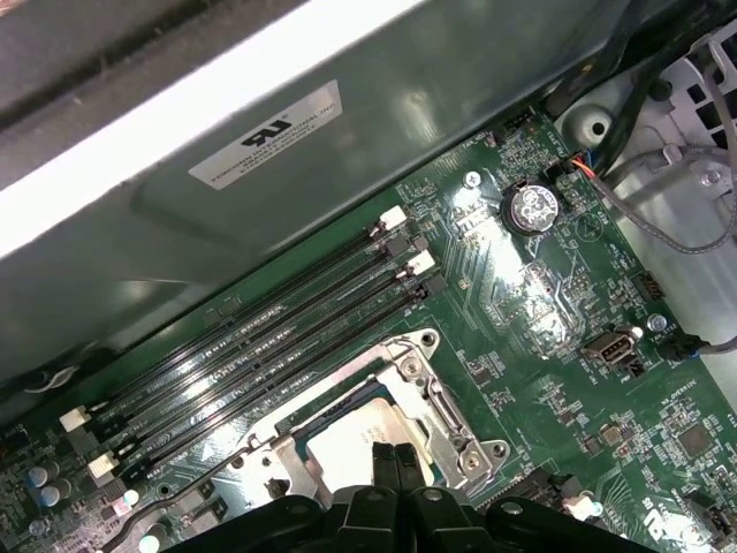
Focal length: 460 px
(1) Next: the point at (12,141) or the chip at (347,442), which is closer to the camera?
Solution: the point at (12,141)
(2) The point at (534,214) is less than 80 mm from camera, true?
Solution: no
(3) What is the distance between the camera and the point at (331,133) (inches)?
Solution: 3.9 in
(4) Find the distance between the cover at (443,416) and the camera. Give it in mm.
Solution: 186 mm
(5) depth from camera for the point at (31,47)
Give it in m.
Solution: 0.041 m
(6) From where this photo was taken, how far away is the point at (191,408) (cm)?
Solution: 18.7 cm
